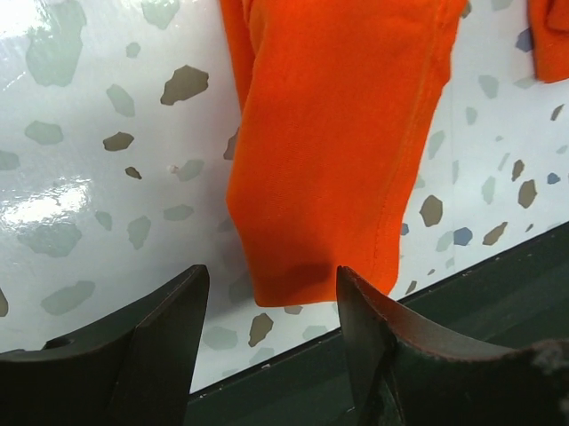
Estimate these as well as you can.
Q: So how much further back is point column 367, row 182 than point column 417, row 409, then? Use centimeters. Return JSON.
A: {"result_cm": 7.9}
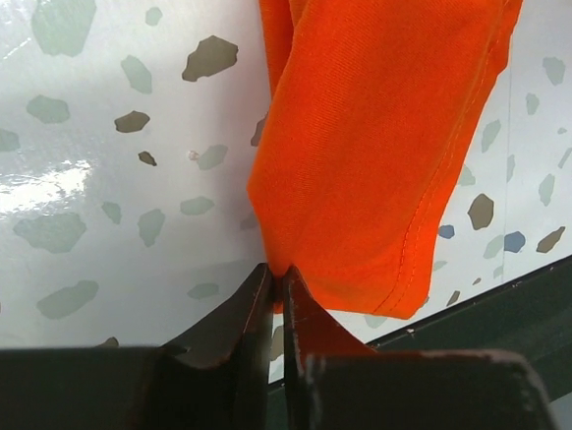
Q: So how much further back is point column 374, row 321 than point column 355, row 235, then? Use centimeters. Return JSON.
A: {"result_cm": 4.0}
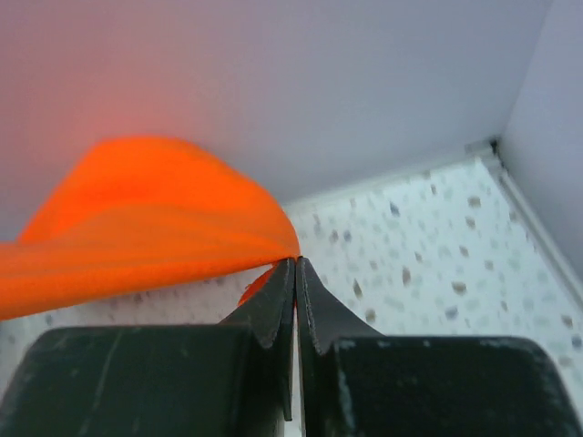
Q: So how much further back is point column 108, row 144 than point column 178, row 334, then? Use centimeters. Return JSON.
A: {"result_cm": 41.5}
